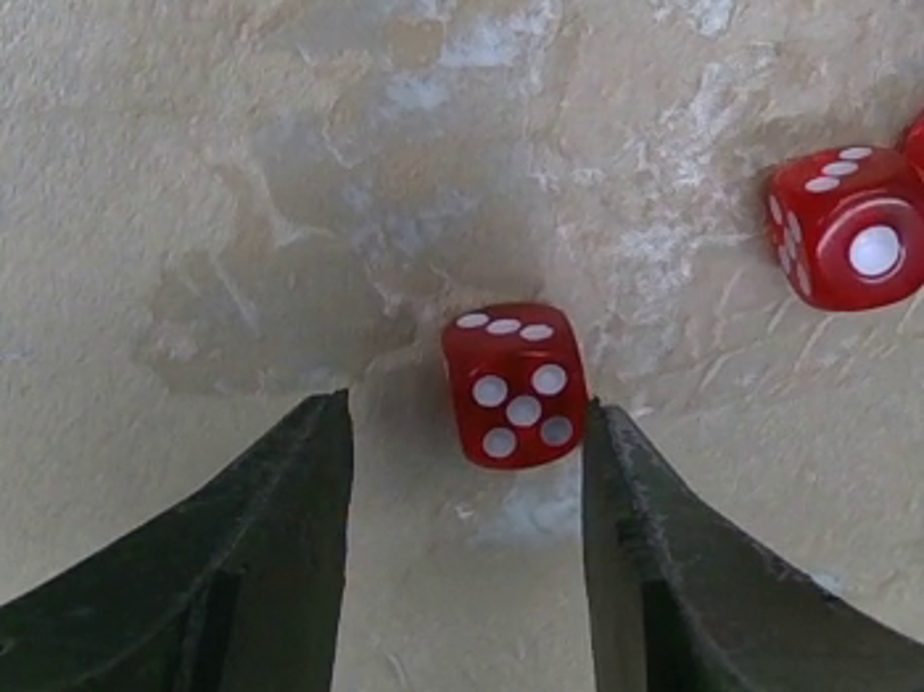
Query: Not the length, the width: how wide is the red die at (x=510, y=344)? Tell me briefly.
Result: Close to 1.7 cm.
